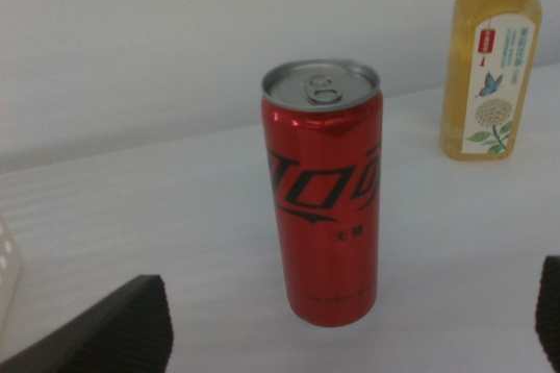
how far the can from gripper fingers
Answer in cm.
10.5 cm.

